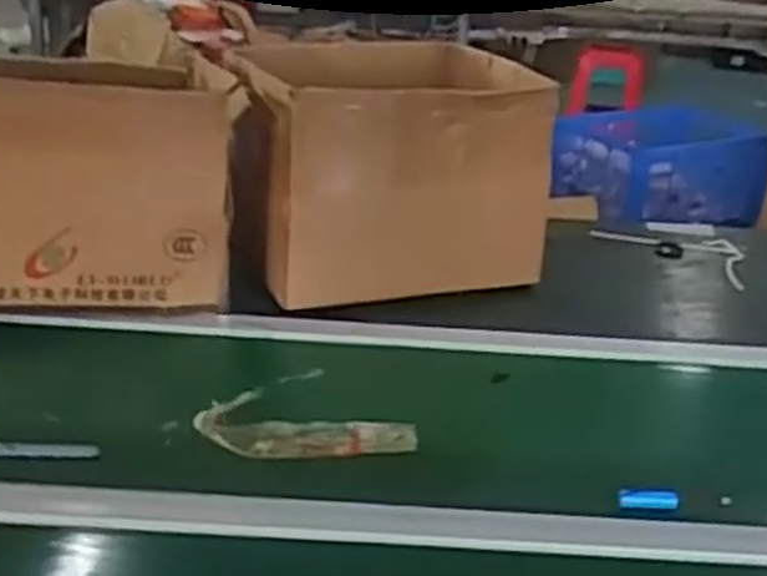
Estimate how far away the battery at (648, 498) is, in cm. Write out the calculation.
Opposite edges: (617, 499), (679, 500)
Physical size ≈ 5.3 cm
Size in the image = √((679 - 617)² + (500 - 499)²) = 62 px
Focal length ≈ 1000 px
Distance from the camera = focal length · physical size / size in the image = 1000 · 5.3 / 62 = 85.5 cm
